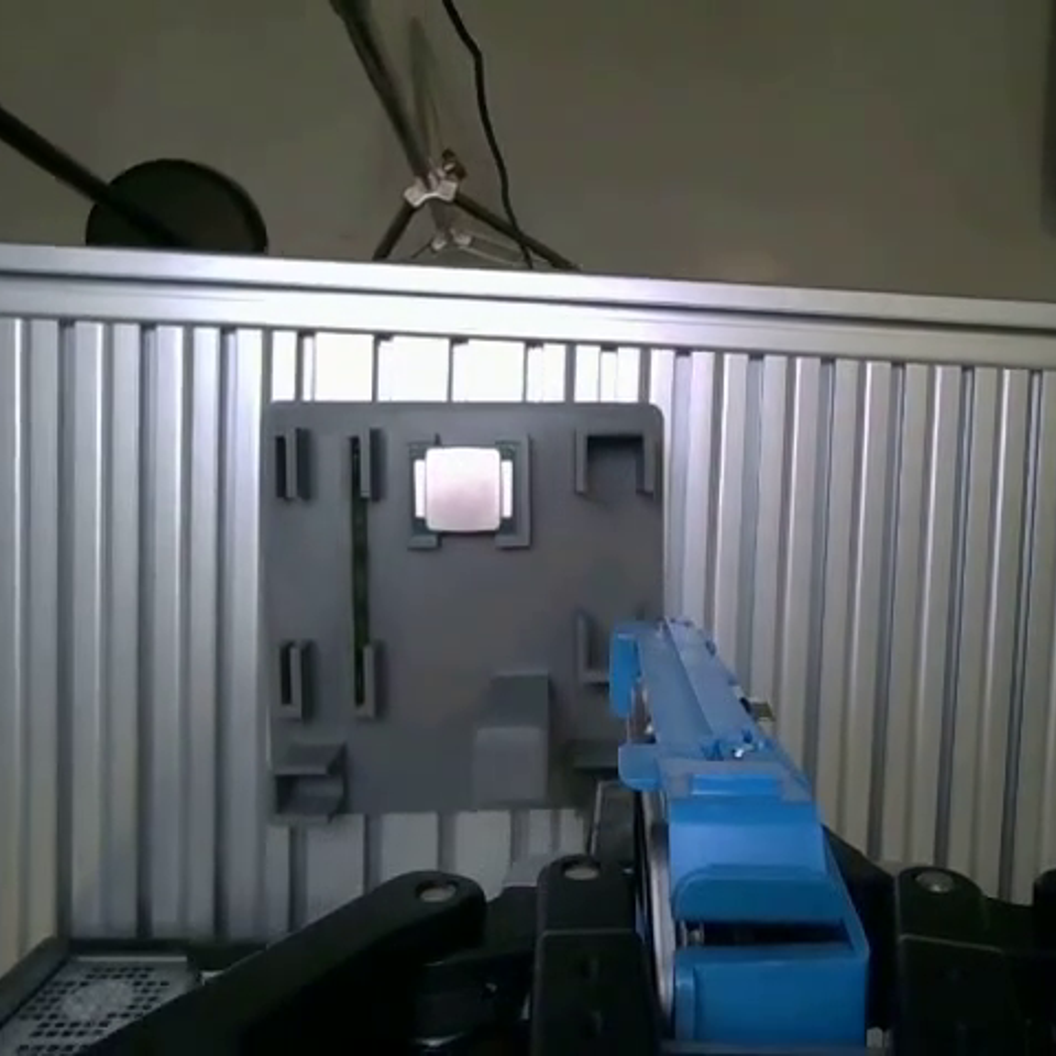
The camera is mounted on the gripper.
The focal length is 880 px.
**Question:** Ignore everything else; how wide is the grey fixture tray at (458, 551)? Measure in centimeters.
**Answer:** approximately 20.2 centimeters

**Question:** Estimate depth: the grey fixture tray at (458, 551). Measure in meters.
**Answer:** approximately 0.453 meters

